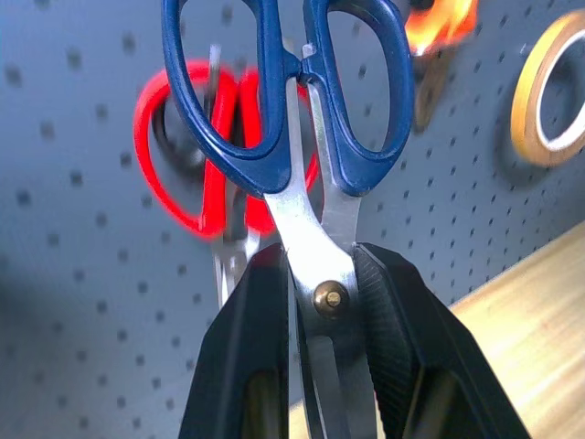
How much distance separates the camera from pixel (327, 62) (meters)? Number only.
0.100

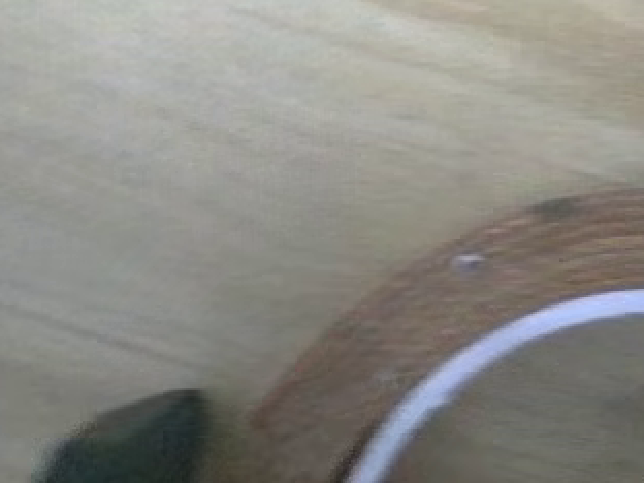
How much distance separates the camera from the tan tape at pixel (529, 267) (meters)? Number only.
0.098

